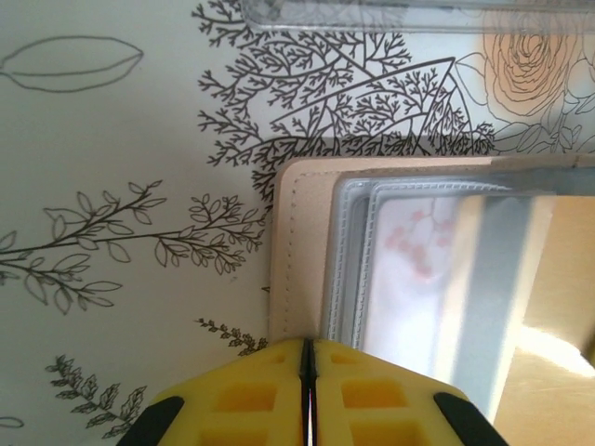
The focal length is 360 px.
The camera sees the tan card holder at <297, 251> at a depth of 8.3 cm.
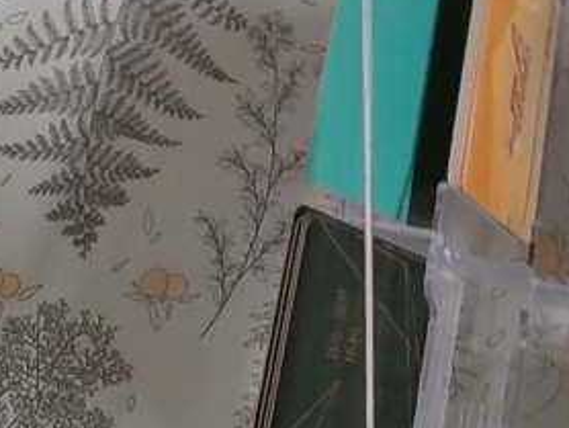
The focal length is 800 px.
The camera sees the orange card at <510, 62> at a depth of 20.2 cm.
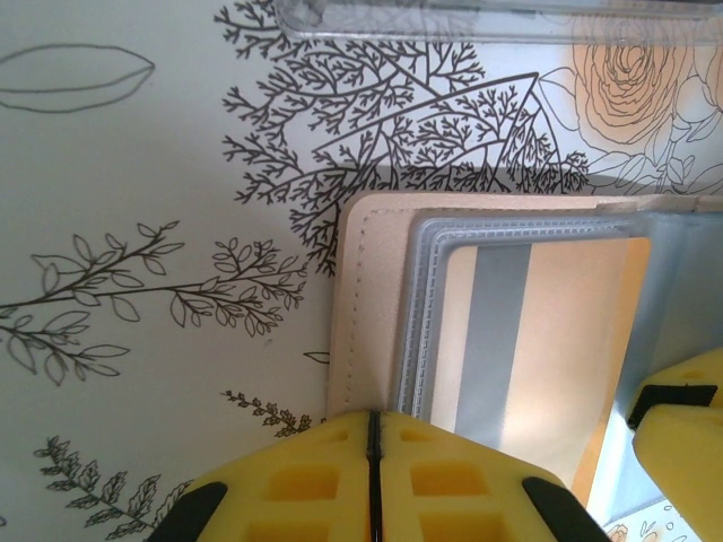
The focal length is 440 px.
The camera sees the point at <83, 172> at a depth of 6.2 cm.
